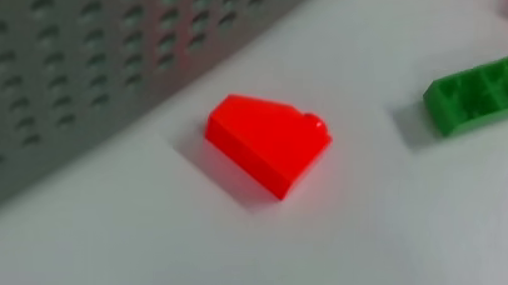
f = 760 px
teleop here, will the red block at pixel column 273, row 140 fit between the pads at 41 mm open?
Answer:
Yes.
